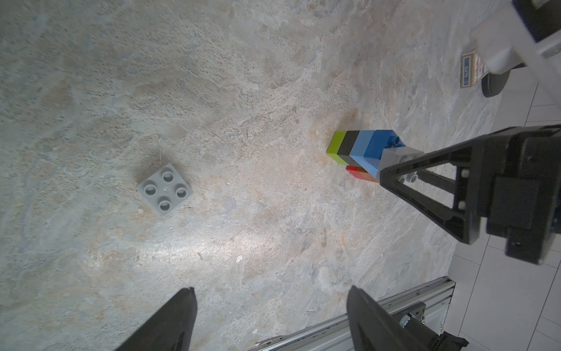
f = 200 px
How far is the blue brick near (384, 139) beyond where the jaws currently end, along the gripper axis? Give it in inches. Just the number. 5.9
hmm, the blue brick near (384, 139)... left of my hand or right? right
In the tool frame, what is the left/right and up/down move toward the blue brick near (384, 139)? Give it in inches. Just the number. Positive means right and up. 4.8, 1.3
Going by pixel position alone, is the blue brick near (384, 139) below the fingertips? no
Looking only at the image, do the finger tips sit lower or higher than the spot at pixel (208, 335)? higher
